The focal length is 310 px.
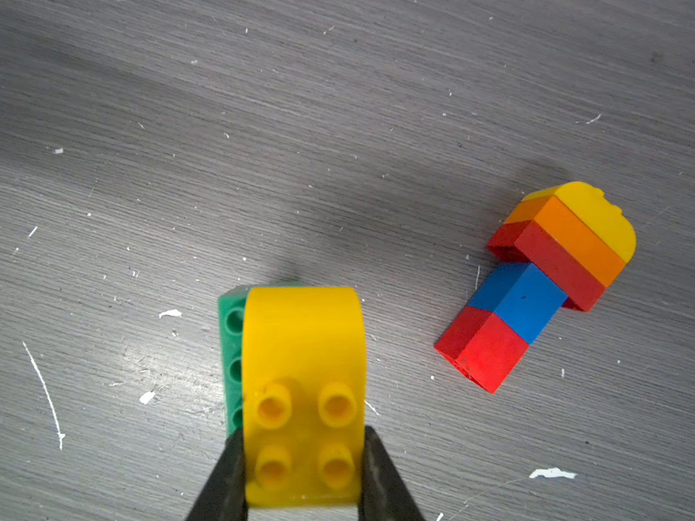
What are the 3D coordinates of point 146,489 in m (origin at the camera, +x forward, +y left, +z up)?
(0.209, 0.148, -0.157)

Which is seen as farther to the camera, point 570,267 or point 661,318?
point 661,318

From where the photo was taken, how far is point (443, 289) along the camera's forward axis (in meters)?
0.23

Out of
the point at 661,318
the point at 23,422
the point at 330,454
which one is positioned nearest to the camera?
the point at 330,454

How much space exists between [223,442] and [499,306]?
20.7 cm

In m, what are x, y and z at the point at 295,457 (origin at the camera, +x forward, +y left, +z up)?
(0.076, 0.013, -0.046)

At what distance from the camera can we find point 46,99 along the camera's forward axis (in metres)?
0.20

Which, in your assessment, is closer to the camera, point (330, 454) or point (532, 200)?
point (330, 454)

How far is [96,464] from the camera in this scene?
0.20 m

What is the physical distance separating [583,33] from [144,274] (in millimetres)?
352

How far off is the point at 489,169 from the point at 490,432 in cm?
17.8

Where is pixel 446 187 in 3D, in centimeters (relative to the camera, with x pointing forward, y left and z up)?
(23.4, -6.9, 4.9)

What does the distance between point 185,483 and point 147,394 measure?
68 millimetres

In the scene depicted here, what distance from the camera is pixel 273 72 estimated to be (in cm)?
21.7

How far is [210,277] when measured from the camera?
21.2 centimetres

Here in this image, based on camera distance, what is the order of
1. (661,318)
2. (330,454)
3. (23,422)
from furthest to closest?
(661,318) → (23,422) → (330,454)

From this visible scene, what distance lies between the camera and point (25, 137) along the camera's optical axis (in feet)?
0.64

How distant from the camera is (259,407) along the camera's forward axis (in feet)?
0.24

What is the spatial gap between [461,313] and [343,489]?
173 millimetres

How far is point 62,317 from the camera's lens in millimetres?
199

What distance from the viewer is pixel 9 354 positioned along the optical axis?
19.4cm

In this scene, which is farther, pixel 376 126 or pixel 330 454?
pixel 376 126

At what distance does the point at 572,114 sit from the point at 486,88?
6.5cm
